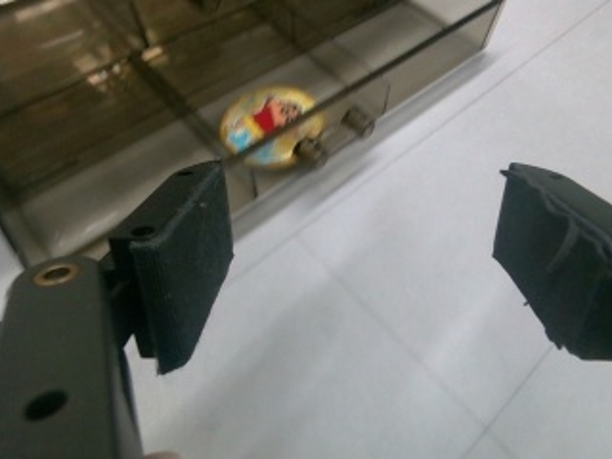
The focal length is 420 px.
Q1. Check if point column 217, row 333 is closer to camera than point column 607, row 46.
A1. Yep

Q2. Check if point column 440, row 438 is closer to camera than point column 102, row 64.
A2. Yep

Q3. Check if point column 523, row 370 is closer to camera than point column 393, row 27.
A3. Yep

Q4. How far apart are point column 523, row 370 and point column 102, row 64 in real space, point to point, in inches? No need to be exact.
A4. 9

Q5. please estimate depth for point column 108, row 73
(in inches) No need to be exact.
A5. 8

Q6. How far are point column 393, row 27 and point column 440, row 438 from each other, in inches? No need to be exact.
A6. 8

